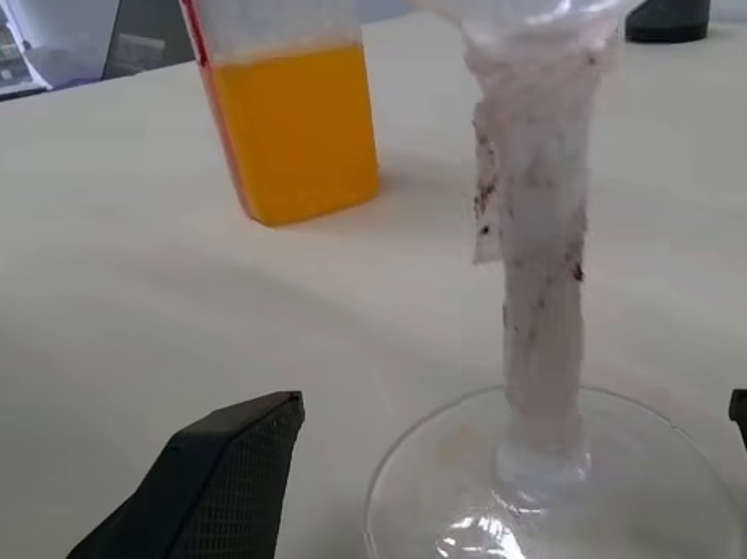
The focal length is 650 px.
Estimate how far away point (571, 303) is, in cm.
8.8
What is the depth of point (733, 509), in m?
0.11
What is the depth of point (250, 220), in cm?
26.5
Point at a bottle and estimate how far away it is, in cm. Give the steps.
Position in the image: (274, 25)
Opposite edges: (208, 96), (364, 66)
Size in the image = sqrt((364 - 208)**2 + (96 - 66)**2) = 159 px
Real size ~ 5.7 cm
Distance = focal length * real size / size in the image = 650 * 5.7 / 159 = 23.3 cm
